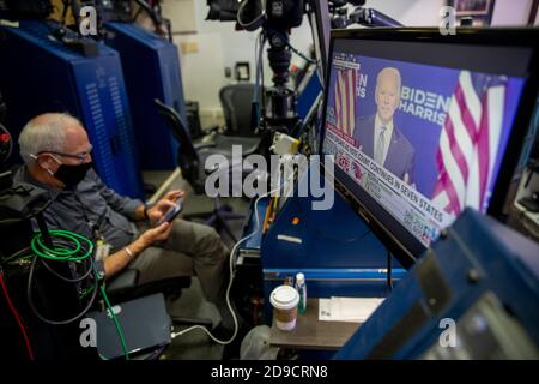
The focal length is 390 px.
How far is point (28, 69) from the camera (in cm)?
195.8
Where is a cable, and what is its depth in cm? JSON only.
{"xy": [231, 280], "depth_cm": 144.4}
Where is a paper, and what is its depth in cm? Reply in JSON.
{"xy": [347, 309], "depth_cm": 113.8}
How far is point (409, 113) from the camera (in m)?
0.704
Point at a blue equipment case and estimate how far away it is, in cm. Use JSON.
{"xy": [325, 252], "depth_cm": 114.0}
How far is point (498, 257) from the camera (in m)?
0.455
